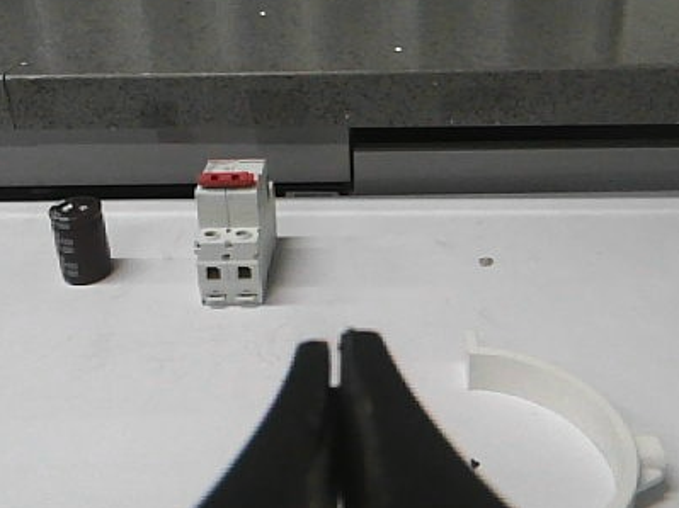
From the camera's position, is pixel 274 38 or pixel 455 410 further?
pixel 274 38

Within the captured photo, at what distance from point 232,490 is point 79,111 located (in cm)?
51.3

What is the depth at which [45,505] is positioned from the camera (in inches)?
14.08

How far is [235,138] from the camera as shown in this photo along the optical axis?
573mm

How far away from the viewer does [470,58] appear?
541mm

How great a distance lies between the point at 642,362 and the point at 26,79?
0.411m

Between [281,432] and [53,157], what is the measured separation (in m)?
0.548

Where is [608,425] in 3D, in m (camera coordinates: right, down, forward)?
(0.113, 0.071, 0.364)

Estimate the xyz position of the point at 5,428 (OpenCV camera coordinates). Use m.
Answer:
(-0.154, 0.080, 0.398)

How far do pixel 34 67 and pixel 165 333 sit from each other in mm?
228

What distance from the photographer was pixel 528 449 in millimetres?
377

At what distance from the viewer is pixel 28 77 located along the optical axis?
544mm

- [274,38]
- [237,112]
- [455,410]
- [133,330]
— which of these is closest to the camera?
[455,410]

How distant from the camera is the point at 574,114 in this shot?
53.0 centimetres

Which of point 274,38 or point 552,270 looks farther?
point 274,38

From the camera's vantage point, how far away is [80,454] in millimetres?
382

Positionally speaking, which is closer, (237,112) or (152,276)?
(152,276)

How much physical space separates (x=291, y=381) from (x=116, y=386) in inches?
13.44

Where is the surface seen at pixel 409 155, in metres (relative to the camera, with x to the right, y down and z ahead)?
(0.049, -0.068, 0.578)

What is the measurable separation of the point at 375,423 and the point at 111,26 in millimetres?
617

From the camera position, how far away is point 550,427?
0.388m

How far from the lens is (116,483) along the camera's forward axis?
36.7 centimetres

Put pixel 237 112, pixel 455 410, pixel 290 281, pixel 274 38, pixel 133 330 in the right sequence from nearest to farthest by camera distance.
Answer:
pixel 455 410 < pixel 133 330 < pixel 290 281 < pixel 237 112 < pixel 274 38
